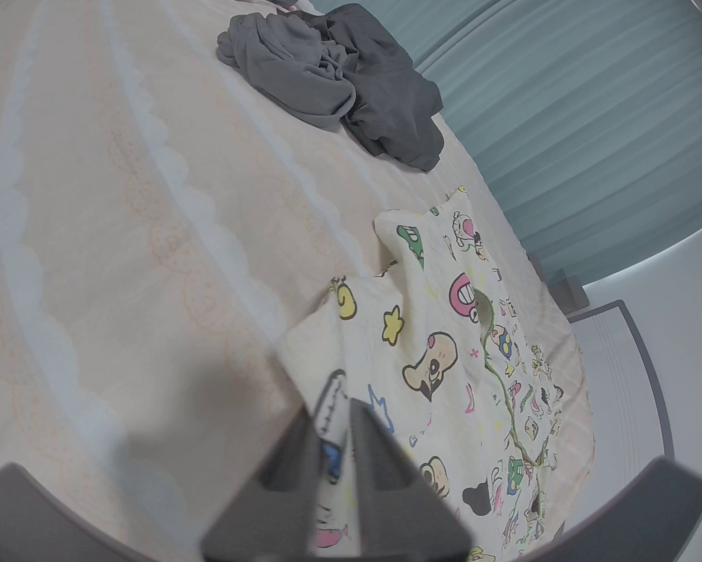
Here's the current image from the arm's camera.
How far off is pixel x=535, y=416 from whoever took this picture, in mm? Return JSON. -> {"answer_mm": 299}
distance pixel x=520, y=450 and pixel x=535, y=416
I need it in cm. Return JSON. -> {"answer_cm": 9.8}
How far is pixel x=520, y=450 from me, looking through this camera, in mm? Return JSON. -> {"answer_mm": 237}
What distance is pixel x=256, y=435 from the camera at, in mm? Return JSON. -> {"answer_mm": 74}
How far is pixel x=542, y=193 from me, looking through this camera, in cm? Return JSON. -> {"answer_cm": 113.4}
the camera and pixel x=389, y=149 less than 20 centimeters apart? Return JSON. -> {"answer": false}
